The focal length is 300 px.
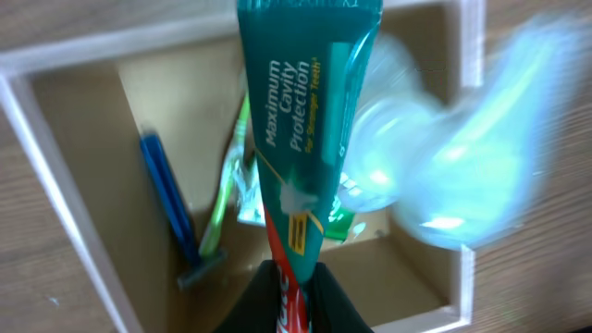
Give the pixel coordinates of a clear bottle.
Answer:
(444, 158)

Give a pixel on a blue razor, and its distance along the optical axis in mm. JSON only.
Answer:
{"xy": [171, 213], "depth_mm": 227}

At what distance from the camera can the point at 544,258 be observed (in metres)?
0.322

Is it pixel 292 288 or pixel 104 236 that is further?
pixel 104 236

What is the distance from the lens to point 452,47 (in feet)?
0.439

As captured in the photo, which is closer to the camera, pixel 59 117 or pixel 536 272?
pixel 59 117

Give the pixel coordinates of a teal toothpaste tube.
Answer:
(296,139)

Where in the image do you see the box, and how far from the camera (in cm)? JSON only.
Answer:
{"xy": [398, 268], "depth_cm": 24.3}

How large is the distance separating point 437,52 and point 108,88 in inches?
7.31

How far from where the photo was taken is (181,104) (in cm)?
21.4

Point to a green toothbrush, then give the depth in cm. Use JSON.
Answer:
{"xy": [227, 185], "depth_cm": 23.1}

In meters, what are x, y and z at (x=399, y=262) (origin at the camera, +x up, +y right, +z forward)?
(-0.079, 0.085, 0.250)

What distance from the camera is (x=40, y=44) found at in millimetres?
190

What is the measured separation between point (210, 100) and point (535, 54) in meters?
0.265

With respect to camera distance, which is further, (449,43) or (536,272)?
(536,272)

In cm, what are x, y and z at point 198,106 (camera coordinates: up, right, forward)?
(4.4, -7.2, 21.7)

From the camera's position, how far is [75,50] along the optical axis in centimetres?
10.9

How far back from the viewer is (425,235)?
0.084 m

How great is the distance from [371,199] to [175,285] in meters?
0.162

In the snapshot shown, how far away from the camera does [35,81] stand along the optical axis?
0.375 ft

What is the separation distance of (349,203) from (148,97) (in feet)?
0.519

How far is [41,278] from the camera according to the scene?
0.239 m
